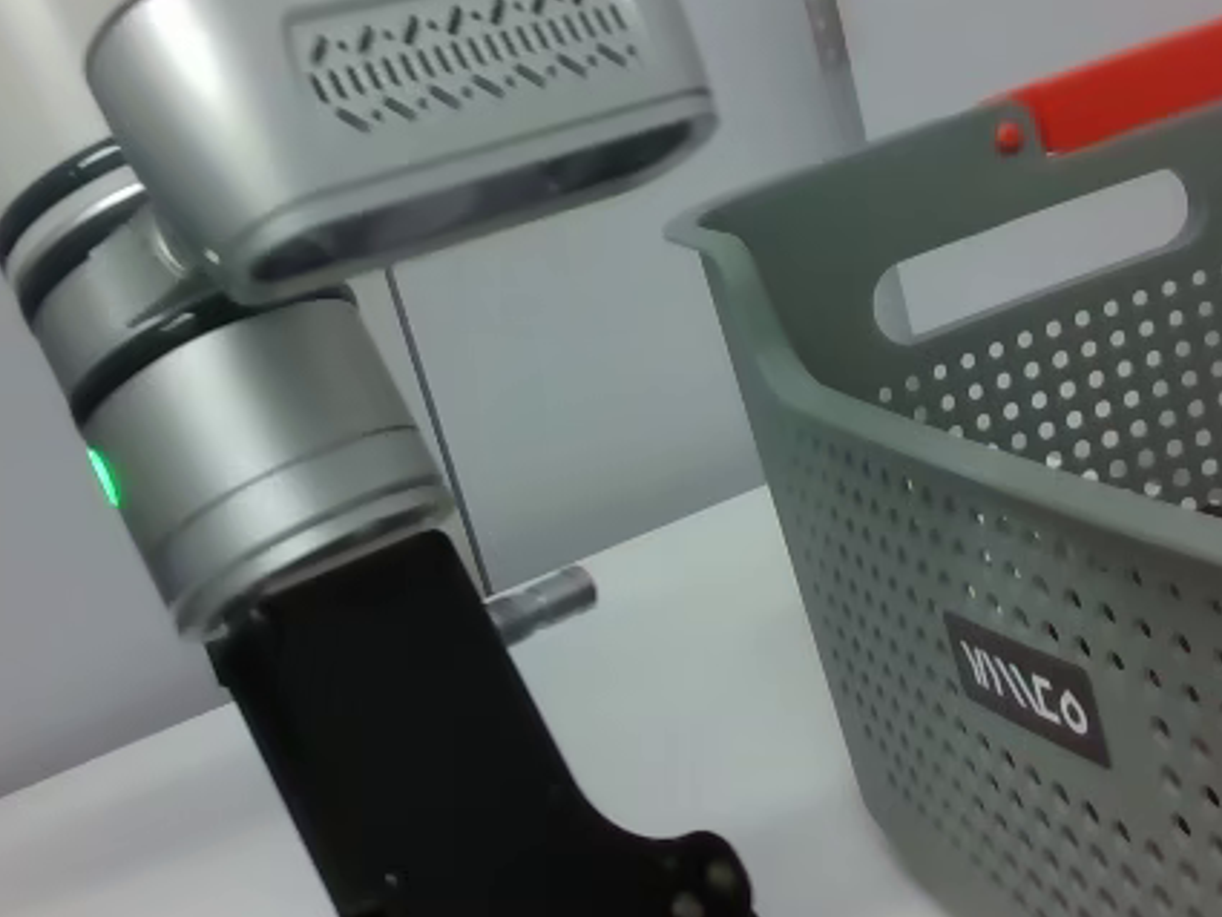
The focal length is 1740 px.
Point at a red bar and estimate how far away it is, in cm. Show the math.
Location: (1203, 79)
Opposite edges: (1189, 30), (1211, 101)
Apparent size = √((1211 − 1189)² + (101 − 30)²) = 74 px
Real size ≈ 2.4 cm
Distance = focal length × real size ÷ apparent size = 1740 × 2.4 ÷ 74 = 56.4 cm
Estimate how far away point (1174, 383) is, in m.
0.569
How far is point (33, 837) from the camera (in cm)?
76.7
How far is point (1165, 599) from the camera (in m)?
0.310
